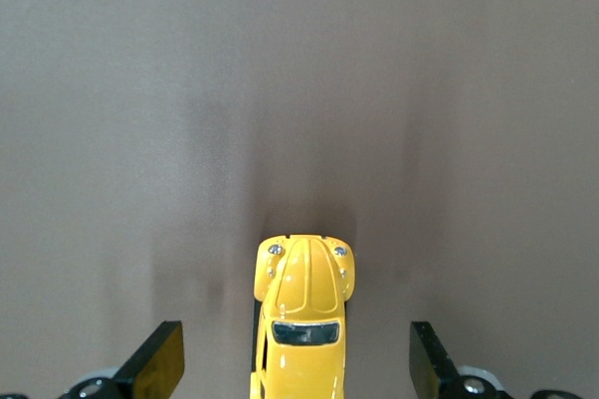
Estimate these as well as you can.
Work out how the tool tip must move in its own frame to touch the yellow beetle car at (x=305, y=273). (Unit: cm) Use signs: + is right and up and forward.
0.3, 2.1, 1.3
